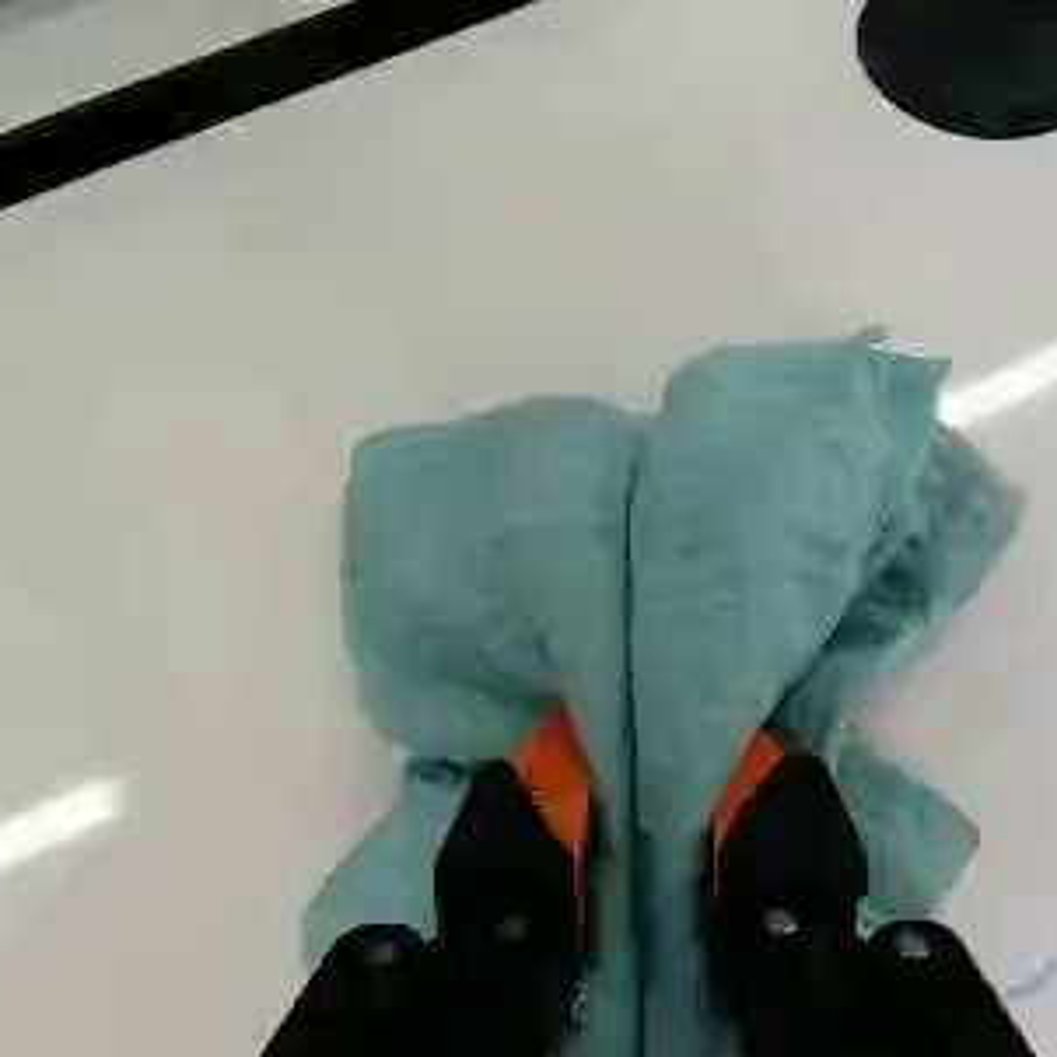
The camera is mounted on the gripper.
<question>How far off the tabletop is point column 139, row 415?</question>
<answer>0.0 cm.</answer>
